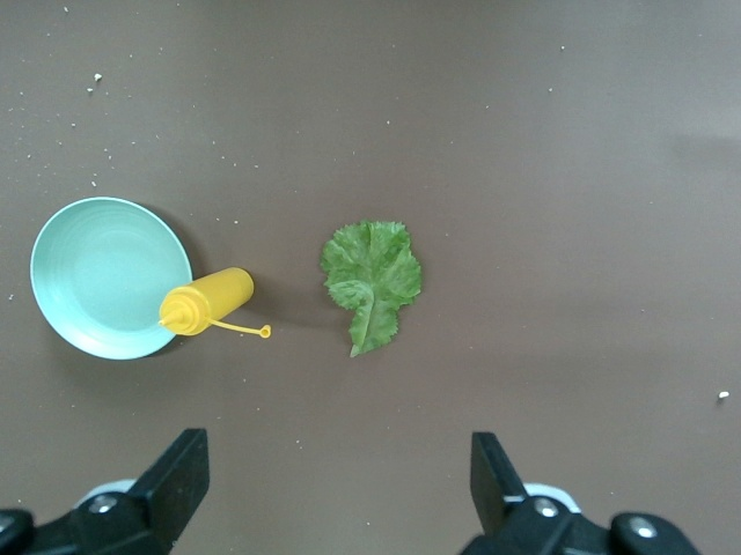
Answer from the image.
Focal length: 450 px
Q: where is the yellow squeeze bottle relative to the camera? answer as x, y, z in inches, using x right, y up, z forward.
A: (-6.4, -1.0, 16.0)
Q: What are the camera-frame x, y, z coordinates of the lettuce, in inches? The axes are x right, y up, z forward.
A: (-0.1, 0.5, 21.2)
